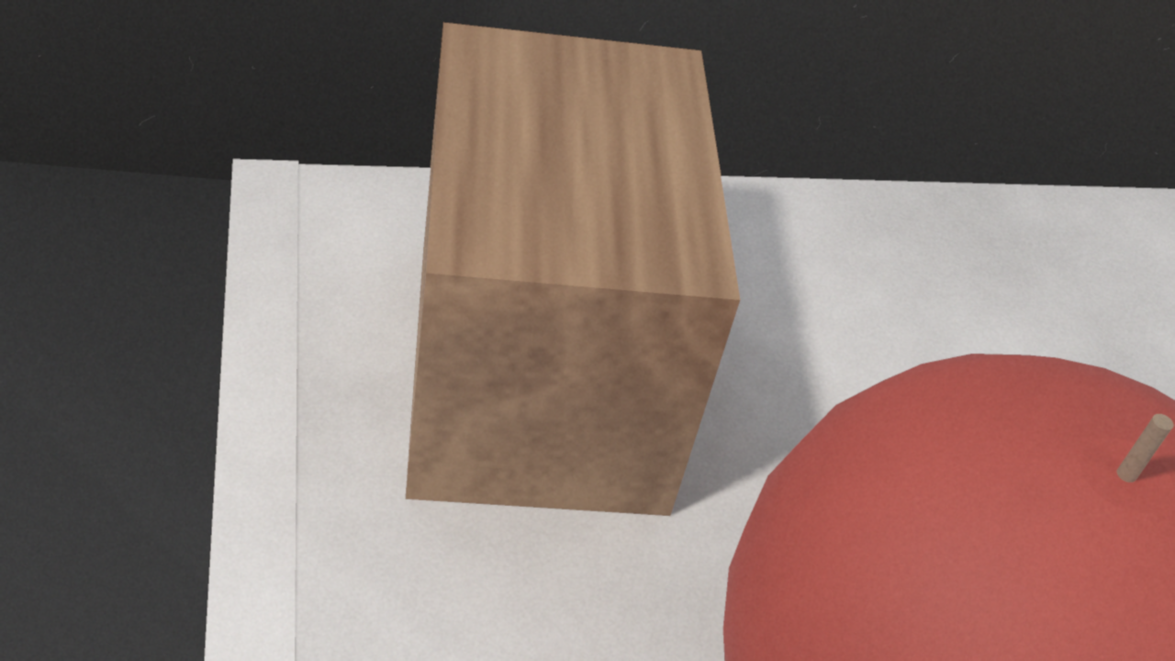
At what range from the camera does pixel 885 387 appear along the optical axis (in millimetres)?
195

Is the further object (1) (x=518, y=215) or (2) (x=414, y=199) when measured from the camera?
(2) (x=414, y=199)

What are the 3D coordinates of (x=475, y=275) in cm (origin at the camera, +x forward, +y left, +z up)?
(20.8, 1.7, 0.8)

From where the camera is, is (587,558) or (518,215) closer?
(518,215)

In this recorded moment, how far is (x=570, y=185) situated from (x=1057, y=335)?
0.134m

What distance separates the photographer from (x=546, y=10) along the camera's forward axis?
57.3 cm

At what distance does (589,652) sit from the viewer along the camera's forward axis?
23.1 cm

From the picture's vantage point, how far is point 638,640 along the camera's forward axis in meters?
0.234

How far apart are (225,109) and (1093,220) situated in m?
0.393

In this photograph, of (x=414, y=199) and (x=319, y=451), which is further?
(x=414, y=199)

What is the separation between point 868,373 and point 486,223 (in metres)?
0.106

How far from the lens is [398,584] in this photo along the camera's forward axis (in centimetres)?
23.4

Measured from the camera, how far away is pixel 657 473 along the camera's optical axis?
244mm

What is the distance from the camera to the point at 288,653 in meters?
0.222

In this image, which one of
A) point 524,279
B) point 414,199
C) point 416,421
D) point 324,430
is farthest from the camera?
point 414,199

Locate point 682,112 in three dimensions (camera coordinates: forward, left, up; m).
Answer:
(0.245, -0.017, 0.039)

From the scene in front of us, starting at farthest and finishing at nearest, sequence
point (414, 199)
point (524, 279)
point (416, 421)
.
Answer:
point (414, 199)
point (416, 421)
point (524, 279)

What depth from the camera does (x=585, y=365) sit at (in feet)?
0.732

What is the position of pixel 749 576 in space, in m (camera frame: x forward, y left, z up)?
(0.189, -0.022, -0.034)

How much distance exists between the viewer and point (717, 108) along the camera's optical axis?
0.614 metres

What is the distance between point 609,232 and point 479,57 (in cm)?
4.9

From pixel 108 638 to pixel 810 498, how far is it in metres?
0.347

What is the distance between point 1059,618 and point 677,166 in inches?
4.09
